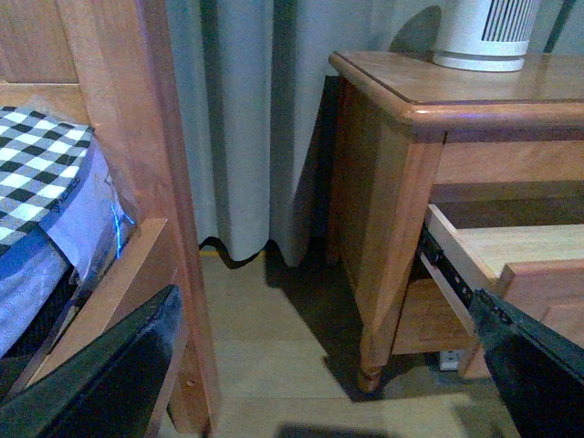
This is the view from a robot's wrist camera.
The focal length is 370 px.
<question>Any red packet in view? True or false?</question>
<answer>false</answer>
